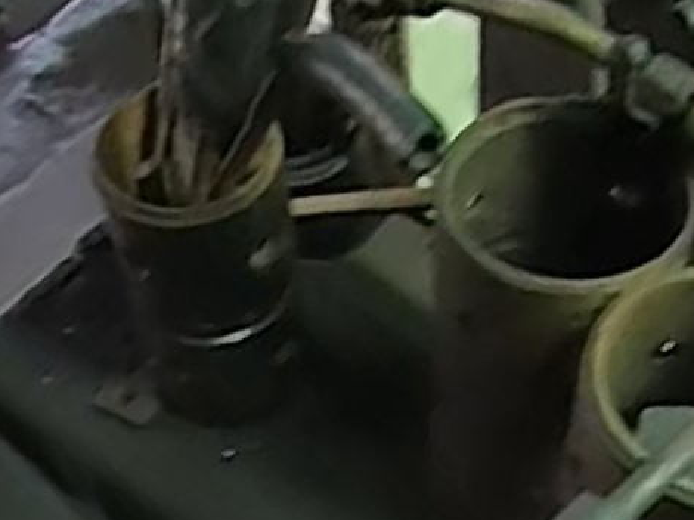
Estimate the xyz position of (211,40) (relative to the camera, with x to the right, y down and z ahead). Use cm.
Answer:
(-4.4, -7.1, 38.3)

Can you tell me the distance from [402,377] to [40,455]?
193 mm

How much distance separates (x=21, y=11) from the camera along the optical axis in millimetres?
2588

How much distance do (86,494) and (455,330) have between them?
26.9cm

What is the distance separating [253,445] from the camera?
60.5 cm

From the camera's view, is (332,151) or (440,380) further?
(332,151)

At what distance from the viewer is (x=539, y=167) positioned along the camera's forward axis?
1.437 ft

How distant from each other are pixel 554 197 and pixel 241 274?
0.14 metres

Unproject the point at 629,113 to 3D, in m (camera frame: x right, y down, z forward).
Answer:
(0.096, -0.050, 0.393)

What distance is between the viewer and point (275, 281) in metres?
0.53

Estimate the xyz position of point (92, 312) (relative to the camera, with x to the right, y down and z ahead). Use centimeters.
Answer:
(-14.5, 3.0, 66.7)

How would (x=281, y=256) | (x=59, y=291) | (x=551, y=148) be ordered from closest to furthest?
(x=551, y=148) < (x=281, y=256) < (x=59, y=291)

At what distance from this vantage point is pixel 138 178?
1.740 ft

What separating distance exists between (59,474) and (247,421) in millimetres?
101

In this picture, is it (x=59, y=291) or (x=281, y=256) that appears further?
(x=59, y=291)

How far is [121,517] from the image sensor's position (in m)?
0.60

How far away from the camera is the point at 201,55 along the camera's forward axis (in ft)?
1.27

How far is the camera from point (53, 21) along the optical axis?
2.57 metres

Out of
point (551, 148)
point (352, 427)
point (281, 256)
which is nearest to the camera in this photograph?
point (551, 148)

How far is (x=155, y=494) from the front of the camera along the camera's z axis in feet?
1.98

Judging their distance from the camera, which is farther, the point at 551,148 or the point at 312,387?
the point at 312,387

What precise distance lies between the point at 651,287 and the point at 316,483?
0.883 feet

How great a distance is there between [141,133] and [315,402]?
0.17 m
